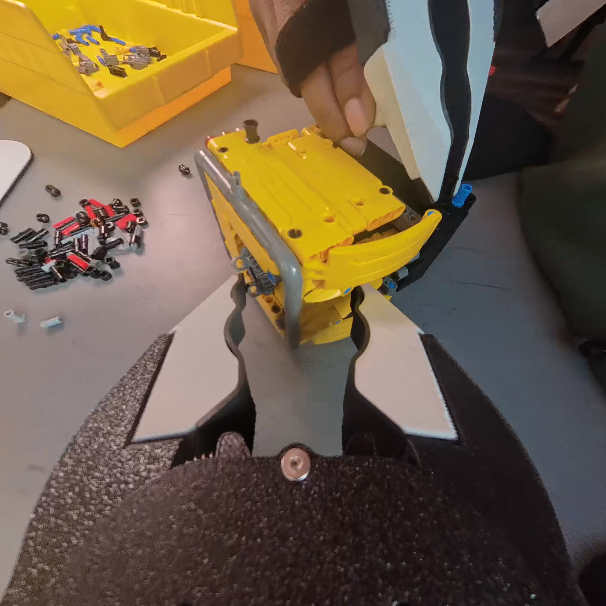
camera-to-spot at pixel (36, 433) distance - 143 millimetres.
the spot at pixel (254, 241) camera distance - 110 millimetres.
range to the spot at pixel (519, 45) - 2257 millimetres.
the spot at pixel (447, 385) camera range - 74 millimetres.
the spot at pixel (36, 321) camera range - 173 millimetres.
est. distance the spot at pixel (36, 433) to the spot at pixel (102, 368) - 43 millimetres.
the spot at pixel (36, 321) to the spot at pixel (254, 241) dist - 177 millimetres.
farther from camera (the spot at pixel (102, 368) vs the spot at pixel (372, 164)) - The spot at pixel (102, 368).
